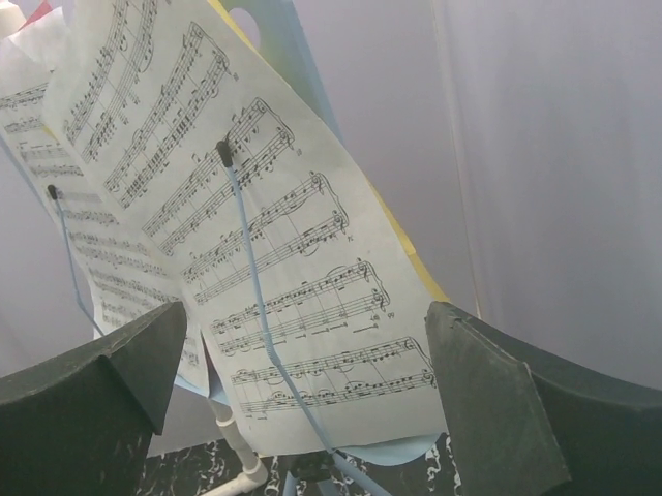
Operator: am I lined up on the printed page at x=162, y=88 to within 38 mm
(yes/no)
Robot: No.
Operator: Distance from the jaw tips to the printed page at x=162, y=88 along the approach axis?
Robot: The printed page at x=162, y=88: 131 mm.
